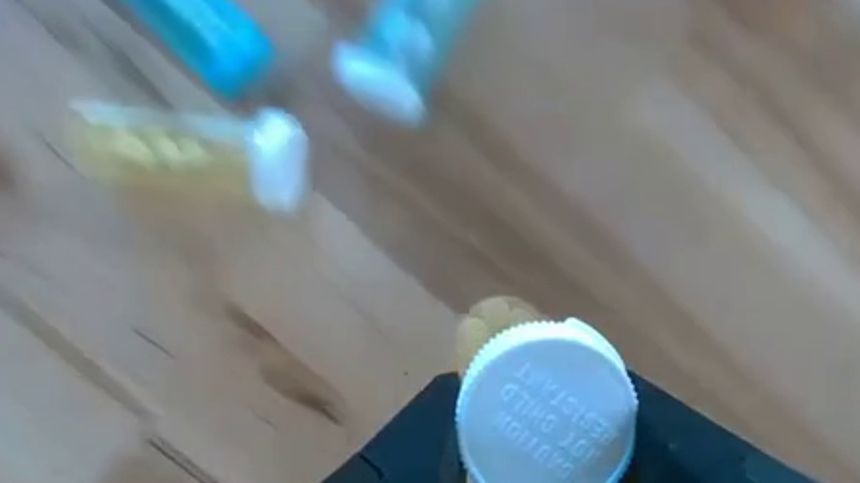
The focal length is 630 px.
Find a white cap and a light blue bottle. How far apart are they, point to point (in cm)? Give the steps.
White cap: at (549, 395), depth ≈ 8.6 cm
Light blue bottle: at (385, 66), depth ≈ 18.9 cm
Gap in the image plane ≈ 9.1 cm
Depth gap = 18.9 − 8.6 = 10.3 cm
Total distance = √(gap in the image plane² + depth gap²) = √(9.1² + 10.3²) = 13.7 cm
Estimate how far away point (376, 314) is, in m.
0.200
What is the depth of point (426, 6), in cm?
19.5
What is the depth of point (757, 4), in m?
0.204
